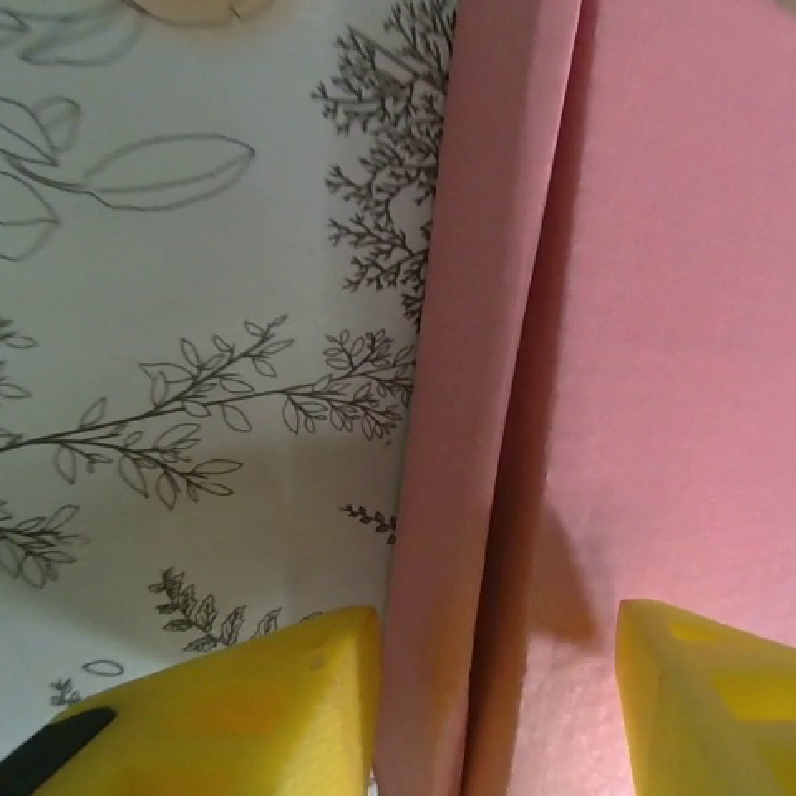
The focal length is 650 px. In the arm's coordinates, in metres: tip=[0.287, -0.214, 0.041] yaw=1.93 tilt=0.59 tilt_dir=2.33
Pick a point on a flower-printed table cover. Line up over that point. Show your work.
Flower-printed table cover: pixel (193, 183)
Spot straight below the gripper: (497, 632)
Gap right in the picture: about -0.031 m
Gap up in the picture: about 0.064 m
Picture right, in the arm's axes = (cos(yaw), sin(yaw)) = (cos(1.93), sin(1.93)) = (-0.352, 0.936)
Picture up, in the arm's axes = (-sin(yaw), cos(yaw)) = (-0.936, -0.352)
Move = gap right * picture right + gap up * picture up = -0.031 * (-0.352, 0.936) + 0.064 * (-0.936, -0.352) = (-0.049, -0.052) m
Target = tip + move = (0.287, -0.214) + (-0.049, -0.052) = (0.238, -0.266) m
Length of the move = sqrt((-0.049)^2 + (-0.052)^2) = 0.071 m
Lined up already (within 0.02 m)? 0.071 >= 0.02, so no
